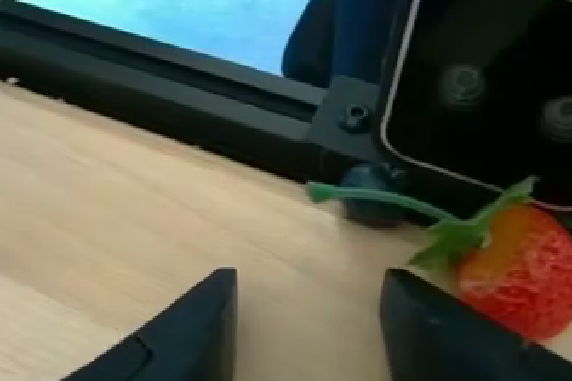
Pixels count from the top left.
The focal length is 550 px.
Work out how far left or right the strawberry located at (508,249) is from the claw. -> 1.3 in right
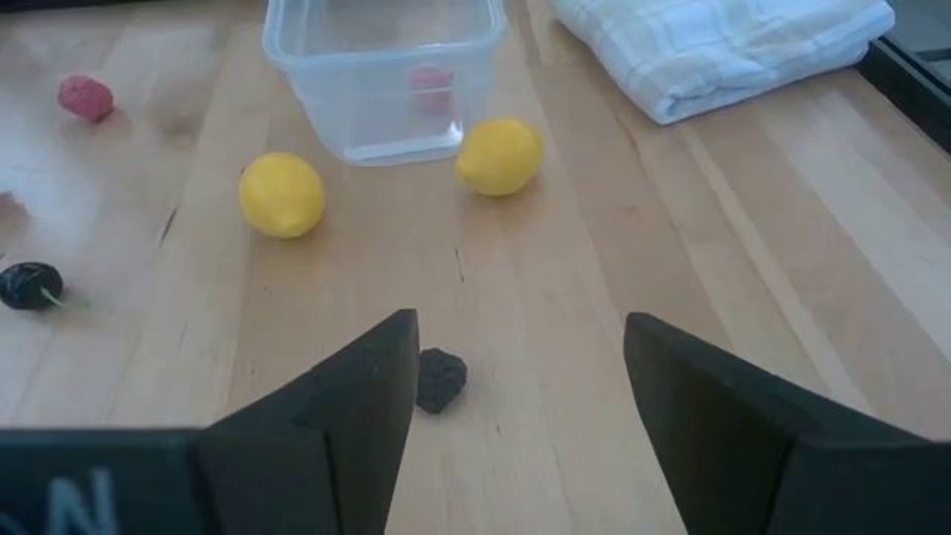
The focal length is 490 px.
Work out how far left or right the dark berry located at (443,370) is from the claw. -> 1.0 in left
